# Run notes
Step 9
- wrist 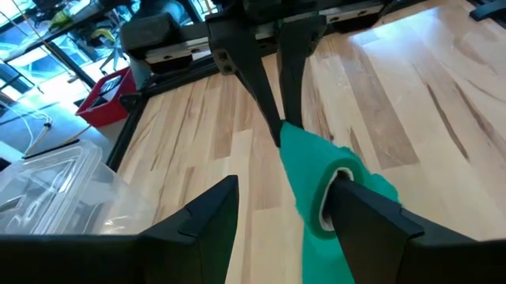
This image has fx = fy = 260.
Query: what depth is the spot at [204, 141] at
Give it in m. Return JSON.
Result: {"estimate_m": 0.503}
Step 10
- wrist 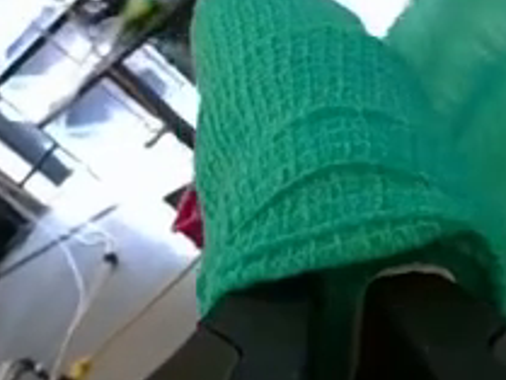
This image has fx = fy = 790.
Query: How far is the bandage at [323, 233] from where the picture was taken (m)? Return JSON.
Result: {"estimate_m": 0.089}
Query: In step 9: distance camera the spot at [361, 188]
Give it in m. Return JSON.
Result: {"estimate_m": 0.088}
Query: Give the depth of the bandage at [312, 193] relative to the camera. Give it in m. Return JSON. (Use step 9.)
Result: {"estimate_m": 0.101}
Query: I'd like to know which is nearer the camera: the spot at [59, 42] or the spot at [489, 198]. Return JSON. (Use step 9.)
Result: {"estimate": "spot at [489, 198]"}
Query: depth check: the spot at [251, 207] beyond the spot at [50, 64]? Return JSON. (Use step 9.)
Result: {"estimate": false}
